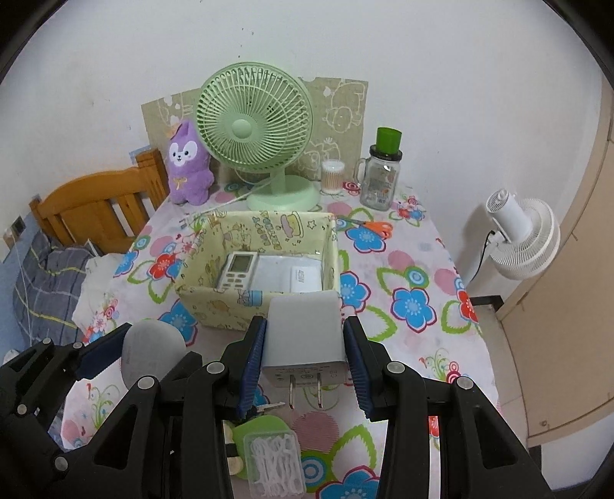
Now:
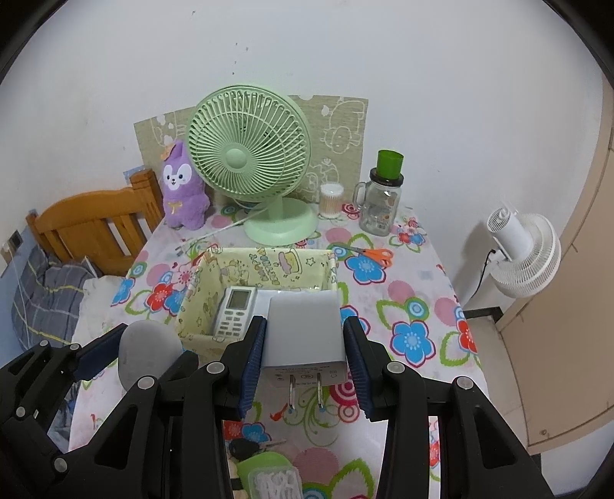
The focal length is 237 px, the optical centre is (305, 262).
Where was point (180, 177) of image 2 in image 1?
[186, 153]
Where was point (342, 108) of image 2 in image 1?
[344, 89]
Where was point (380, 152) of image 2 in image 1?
[379, 129]
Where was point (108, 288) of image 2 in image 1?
[110, 264]
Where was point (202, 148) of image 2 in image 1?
[209, 120]
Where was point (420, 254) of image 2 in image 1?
[419, 228]
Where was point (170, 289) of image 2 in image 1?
[173, 258]
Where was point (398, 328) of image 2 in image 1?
[398, 294]
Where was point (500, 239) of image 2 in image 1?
[500, 220]
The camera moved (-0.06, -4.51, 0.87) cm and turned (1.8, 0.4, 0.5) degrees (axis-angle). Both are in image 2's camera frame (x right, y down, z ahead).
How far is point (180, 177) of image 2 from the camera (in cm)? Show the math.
Match in image 1: (186, 153)
Lens distortion: too large to triangulate
Depth: about 47.4 cm
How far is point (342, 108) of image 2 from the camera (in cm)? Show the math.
Match in image 1: (344, 89)
Lens distortion: too large to triangulate
Depth: about 44.9 cm
